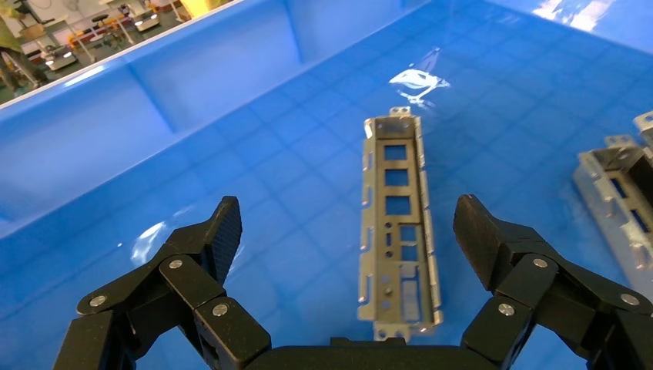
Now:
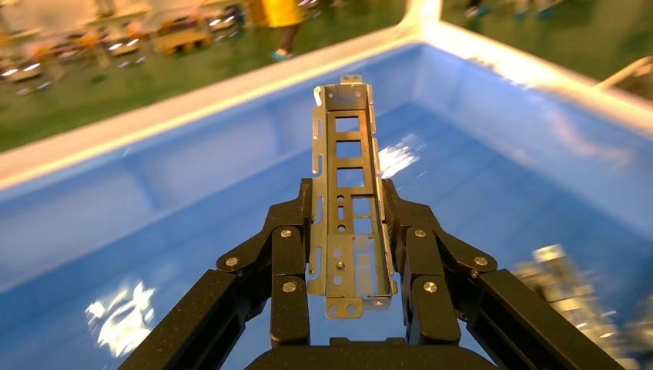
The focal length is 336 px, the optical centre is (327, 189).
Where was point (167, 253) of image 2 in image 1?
[188, 176]
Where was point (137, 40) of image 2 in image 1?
[156, 15]
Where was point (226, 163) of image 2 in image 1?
[241, 76]
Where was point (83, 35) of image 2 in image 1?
[106, 16]
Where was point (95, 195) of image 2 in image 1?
[103, 116]
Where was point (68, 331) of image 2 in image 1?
[98, 255]
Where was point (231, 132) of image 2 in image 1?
[241, 37]
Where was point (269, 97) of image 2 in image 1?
out of view
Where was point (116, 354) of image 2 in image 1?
hidden
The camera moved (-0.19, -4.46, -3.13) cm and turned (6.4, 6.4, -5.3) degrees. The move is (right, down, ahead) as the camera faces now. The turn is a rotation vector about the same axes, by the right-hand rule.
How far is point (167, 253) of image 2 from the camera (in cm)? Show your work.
Same point in image 1: (188, 176)
Lens distortion: small
Without the rotation = (188, 176) rotated by (-6.4, -6.4, 5.3) degrees = (142, 199)
Parallax in y = 199 - 253 = -54 px
Pixels from centre = 199 - 189 = 10 px
Depth = (focal length * move down - pixels from centre * move ahead) / parallax = (336 * (-4.46) - 10 * (-3.13)) / (-54) = (-1498.56 - (-31.3)) / (-54) = -1467.26 / (-54) = 27.2 cm
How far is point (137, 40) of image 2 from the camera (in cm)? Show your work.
Same point in image 1: (156, 15)
Lens distortion: small
Without the rotation = (156, 15) rotated by (-6.4, -6.4, 5.3) degrees = (132, 35)
Parallax in x = 132 - 137 = -5 px, too small to triangulate
Depth by eye: about 274.0 cm
